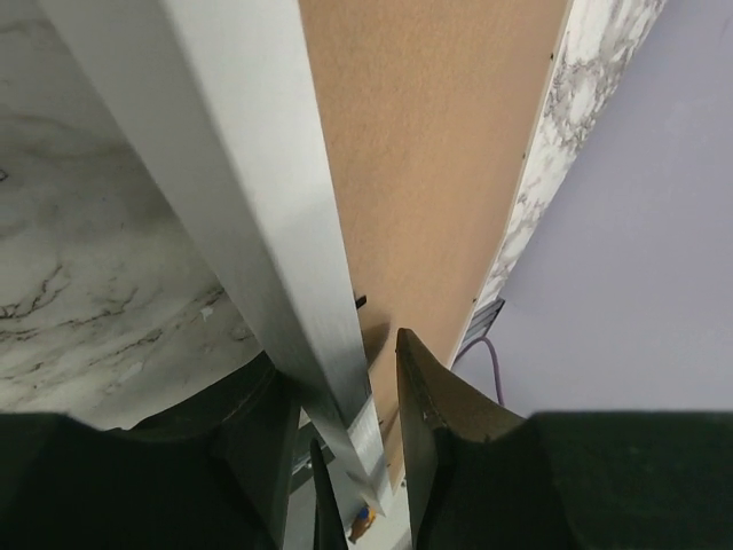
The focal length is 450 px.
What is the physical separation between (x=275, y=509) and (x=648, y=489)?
0.090 metres

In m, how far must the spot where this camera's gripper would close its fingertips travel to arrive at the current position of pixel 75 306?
0.101

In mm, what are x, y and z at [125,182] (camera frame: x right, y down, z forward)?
(-82, -33, 150)

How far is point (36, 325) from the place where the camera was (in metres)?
0.153

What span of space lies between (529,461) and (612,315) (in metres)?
0.781

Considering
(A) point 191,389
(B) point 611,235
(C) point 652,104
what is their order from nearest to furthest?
(A) point 191,389
(C) point 652,104
(B) point 611,235

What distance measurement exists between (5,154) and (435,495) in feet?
0.449

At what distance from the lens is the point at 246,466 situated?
0.258 ft

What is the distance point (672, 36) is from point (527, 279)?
39.8 cm

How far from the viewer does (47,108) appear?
121 mm

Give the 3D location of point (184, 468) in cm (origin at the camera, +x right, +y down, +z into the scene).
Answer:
(-2.2, 2.2, 5.3)

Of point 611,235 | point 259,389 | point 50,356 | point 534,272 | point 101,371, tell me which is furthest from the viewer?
point 534,272

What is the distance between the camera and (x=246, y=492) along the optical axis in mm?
77

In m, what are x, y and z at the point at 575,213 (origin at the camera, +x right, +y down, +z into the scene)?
(0.326, -0.106, 0.711)

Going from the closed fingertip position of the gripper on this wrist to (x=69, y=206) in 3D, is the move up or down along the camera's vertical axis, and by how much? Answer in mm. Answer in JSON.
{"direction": "up", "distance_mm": 42}

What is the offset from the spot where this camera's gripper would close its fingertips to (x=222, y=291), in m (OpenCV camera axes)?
(-0.065, -0.013, 0.069)

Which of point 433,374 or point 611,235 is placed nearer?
point 433,374

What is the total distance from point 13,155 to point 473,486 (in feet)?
0.464

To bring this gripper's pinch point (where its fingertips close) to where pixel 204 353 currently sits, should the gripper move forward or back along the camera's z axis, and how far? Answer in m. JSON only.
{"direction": "forward", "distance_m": 0.085}

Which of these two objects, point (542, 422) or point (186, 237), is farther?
point (186, 237)

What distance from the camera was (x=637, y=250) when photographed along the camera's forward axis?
26.68 inches

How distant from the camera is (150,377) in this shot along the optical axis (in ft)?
0.698

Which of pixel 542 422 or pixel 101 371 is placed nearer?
pixel 542 422

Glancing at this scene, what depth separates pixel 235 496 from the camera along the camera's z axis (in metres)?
0.072

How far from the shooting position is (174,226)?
175mm

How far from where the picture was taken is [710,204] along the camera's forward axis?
61.7 centimetres

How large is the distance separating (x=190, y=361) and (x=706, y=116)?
0.710 metres
